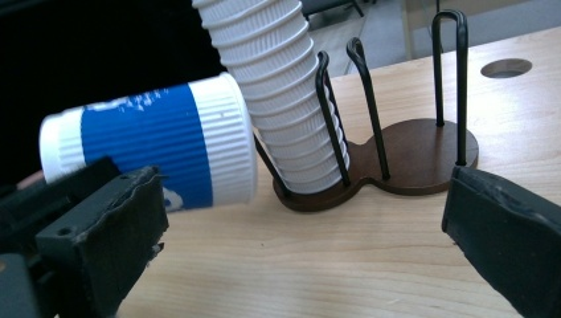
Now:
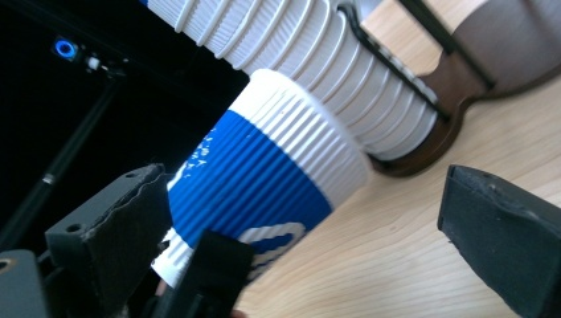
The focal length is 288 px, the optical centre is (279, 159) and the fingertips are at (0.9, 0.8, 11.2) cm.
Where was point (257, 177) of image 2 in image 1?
[173, 145]
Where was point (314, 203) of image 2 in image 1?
[201, 190]
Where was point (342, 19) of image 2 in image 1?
[316, 61]
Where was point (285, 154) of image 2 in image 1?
[204, 143]
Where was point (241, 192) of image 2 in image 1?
[154, 148]
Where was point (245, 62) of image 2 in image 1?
[221, 45]
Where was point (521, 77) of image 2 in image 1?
[406, 182]
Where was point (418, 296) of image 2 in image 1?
[249, 304]
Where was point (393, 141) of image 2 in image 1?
[301, 178]
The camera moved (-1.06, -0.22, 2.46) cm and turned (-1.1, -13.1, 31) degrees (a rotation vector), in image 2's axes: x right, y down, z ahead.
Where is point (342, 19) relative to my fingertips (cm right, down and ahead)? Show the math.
Match in image 1: (316, 61)
Lens distortion: small
Without the rotation = (316, 61) rotated by (1.1, 13.1, -31) degrees = (322, 28)
Parallax in x = 322 − 342 = -20 px
Pixels from centre = 322 − 279 = 43 px
Depth = (focal length × move right − pixels from centre × move ahead) / parallax = (288 × (-1.06) − 43 × 2.46) / (-20) = (-305.28 − 105.78) / (-20) = -411.06 / (-20) = 20.6 cm
Right of the camera = (x − centre x) × depth / focal length = (342 − 279) × 20.6 / 288 = 4.5 cm
Down from the camera = (y − centre y) × depth / focal length = (19 − 159) × 20.6 / 288 = -10.0 cm
From the fingertips = (right, down, depth) − fingertips = (4.5, -10.0, 20.6) − (0.9, 0.8, 11.2) = (3.6, -10.8, 9.4) cm
Would the fingertips close on that exact spot? no
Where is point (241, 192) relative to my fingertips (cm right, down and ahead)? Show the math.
Match in image 1: (154, 148)
Lens distortion: small
Without the rotation = (154, 148) rotated by (1.1, 13.1, -31) degrees = (233, 188)
Parallax in x = 233 − 241 = -8 px, too small to triangulate
Depth ≈ 11.3 cm
Right of the camera = (x − centre x) × depth / focal length = (241 − 279) × 11.3 / 288 = -1.5 cm
Down from the camera = (y − centre y) × depth / focal length = (192 − 159) × 11.3 / 288 = 1.3 cm
From the fingertips = (right, down, depth) − fingertips = (-1.5, 1.3, 11.3) − (0.9, 0.8, 11.2) = (-2.4, 0.5, 0.1) cm
Would the fingertips close on that exact spot? maybe
